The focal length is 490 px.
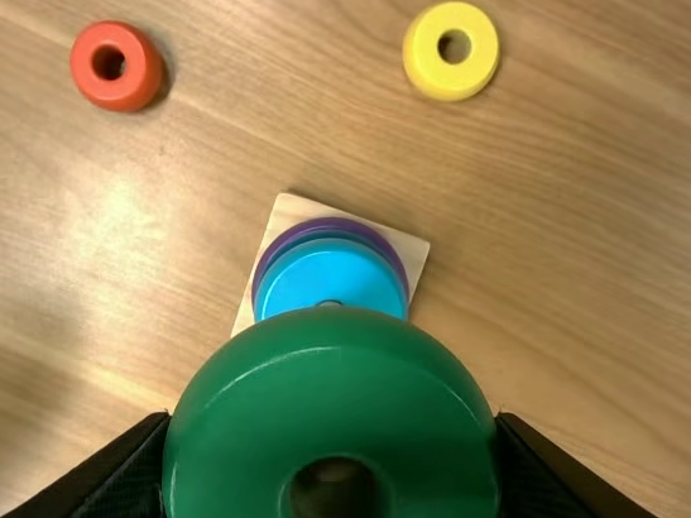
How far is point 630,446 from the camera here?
0.299m

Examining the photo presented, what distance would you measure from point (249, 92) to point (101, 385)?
0.185 meters

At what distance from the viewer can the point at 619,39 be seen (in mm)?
266

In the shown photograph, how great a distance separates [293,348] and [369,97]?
21.3 cm

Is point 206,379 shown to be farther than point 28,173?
No

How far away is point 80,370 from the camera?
0.899 feet

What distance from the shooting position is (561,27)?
26.4 centimetres

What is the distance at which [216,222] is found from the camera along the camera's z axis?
0.879ft

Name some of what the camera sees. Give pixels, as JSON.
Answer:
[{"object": "dark green ring", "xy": [335, 392]}]

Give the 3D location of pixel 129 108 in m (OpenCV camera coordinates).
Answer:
(-0.110, -0.077, 0.246)

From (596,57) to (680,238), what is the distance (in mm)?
113

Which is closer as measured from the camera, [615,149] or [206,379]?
[206,379]

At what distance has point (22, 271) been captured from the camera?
0.870 feet

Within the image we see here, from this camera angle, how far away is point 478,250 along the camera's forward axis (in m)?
0.278

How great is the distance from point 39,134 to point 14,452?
0.184 m

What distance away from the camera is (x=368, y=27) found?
10.17 inches

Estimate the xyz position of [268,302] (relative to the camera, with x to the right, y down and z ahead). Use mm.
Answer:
(-31, 17, 196)

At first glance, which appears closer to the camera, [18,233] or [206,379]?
[206,379]
